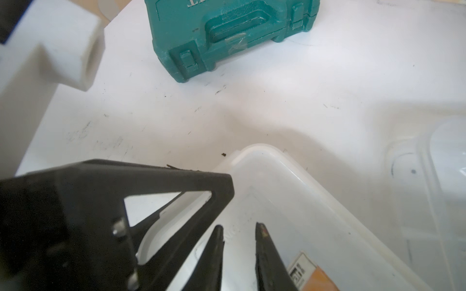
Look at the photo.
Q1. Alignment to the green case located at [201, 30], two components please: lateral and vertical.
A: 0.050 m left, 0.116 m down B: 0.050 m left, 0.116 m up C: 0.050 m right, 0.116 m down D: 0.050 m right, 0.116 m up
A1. B

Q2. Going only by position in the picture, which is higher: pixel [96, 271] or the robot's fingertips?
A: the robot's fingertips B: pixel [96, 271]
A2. A

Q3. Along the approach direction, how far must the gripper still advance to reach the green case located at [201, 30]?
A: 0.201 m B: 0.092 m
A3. A

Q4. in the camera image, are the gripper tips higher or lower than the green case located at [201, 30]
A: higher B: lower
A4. B

